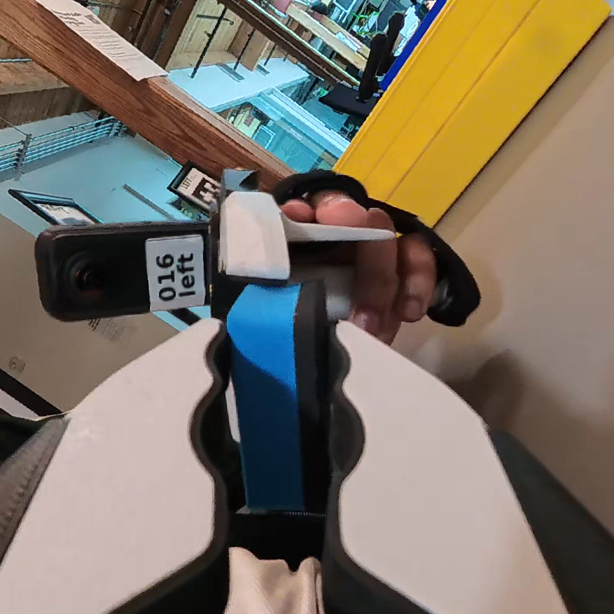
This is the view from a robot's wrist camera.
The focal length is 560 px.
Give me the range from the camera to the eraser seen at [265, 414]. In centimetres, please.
About 12.5 centimetres.
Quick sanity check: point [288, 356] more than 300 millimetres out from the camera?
No.
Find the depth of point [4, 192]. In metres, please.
About 4.411 metres.
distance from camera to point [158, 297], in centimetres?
About 28.4 centimetres.
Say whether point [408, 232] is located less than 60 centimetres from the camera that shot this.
Yes.
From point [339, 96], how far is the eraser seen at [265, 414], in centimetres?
About 249.2 centimetres.
